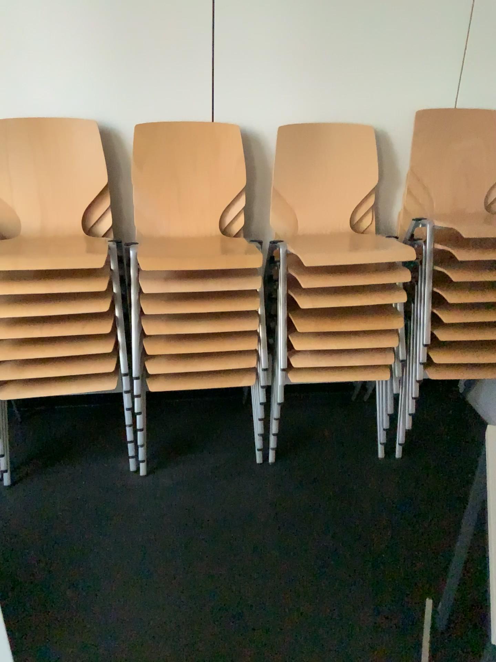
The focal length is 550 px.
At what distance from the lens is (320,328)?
2.01m

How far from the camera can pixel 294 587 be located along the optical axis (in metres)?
1.76

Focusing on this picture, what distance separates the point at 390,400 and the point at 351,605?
2.99 ft

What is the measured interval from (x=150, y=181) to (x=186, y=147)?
0.19 meters

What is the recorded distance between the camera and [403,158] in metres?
2.29

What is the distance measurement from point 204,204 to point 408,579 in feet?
5.00

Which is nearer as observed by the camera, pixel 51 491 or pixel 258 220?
pixel 51 491

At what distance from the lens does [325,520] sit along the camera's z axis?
79.9 inches

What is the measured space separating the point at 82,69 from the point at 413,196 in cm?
138

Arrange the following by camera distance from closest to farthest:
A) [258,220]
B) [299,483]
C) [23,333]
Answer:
[23,333] → [299,483] → [258,220]

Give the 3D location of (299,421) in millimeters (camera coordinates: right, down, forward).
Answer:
(248, 460, 2582)

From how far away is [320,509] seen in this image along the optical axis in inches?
81.7

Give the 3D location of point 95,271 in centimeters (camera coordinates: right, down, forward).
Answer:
(-52, -18, 188)

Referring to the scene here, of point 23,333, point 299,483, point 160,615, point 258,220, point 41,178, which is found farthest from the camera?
point 258,220

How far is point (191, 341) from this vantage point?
6.44 feet

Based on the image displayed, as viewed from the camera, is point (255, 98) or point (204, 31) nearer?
point (204, 31)

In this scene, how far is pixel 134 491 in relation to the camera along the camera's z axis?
2.13 metres

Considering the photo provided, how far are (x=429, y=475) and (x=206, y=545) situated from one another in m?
0.98

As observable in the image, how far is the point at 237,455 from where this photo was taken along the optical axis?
7.73 feet

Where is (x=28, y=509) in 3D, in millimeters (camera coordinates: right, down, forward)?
(-806, 684, 2023)

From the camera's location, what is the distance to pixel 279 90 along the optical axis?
215 centimetres

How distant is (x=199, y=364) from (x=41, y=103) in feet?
3.76

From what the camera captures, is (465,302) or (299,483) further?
(299,483)
